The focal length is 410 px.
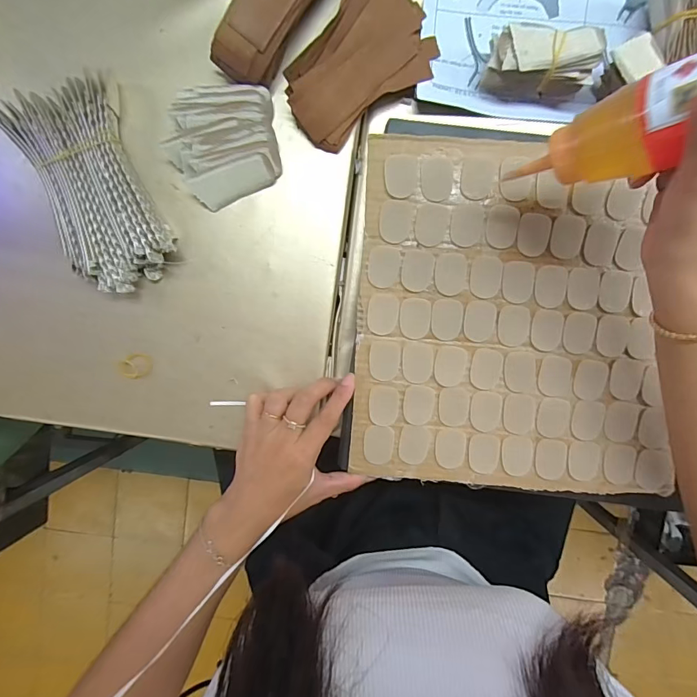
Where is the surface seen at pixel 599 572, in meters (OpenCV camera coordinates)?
(0.693, 0.616, 1.141)

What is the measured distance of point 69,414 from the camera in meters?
0.40

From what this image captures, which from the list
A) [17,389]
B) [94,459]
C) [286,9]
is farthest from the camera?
[94,459]

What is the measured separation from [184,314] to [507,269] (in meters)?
0.29

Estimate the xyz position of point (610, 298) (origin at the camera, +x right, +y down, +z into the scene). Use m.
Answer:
(0.218, -0.042, 0.345)

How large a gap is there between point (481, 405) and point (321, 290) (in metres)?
0.17

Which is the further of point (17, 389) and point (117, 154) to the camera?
point (17, 389)

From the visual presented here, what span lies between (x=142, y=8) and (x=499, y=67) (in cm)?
30.5

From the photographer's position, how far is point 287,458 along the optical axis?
33.8 centimetres

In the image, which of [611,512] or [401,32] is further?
[611,512]

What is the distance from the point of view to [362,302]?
353 millimetres

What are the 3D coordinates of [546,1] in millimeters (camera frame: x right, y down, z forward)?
(167, -293, 349)

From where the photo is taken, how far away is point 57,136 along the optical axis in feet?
1.12

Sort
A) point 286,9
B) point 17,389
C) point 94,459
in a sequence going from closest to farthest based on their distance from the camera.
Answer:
point 286,9 < point 17,389 < point 94,459

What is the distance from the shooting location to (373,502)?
0.45 meters

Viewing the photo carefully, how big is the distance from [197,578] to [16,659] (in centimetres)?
152.2

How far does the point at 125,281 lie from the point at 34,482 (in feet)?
2.02

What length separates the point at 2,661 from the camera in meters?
1.28

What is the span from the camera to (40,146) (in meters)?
0.34

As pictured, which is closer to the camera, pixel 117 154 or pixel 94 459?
pixel 117 154

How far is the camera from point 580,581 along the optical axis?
45.86 inches

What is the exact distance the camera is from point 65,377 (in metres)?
0.40

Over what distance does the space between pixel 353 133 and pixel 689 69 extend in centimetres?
23.8
